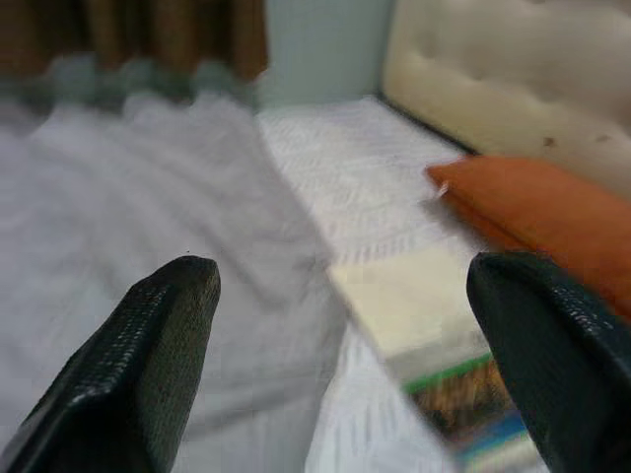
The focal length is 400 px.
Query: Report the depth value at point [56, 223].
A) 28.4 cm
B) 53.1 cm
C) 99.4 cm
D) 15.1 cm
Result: B
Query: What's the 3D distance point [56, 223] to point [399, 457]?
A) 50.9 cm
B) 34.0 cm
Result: A
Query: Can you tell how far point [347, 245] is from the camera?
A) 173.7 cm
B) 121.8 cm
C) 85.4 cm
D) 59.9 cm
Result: D
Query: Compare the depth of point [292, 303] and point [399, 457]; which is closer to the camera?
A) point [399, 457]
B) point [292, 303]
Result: A
